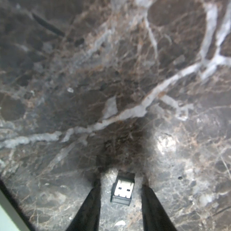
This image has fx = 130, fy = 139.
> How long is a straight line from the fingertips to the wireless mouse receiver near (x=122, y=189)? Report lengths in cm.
0.8 centimeters
